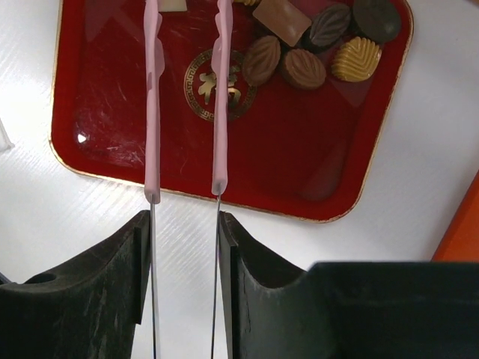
The left/right displacement of the brown chocolate seen at x=261, y=60 relative to the tool tip is 5.0 centimeters right.
Moving straight along its axis, the tool tip reaches the level of the brown chocolate seen at x=261, y=60 after 12.8 centimeters.
In the gripper's forward direction, the gap from the tips to the red tray seen at x=303, y=134 measures 10.7 centimeters.
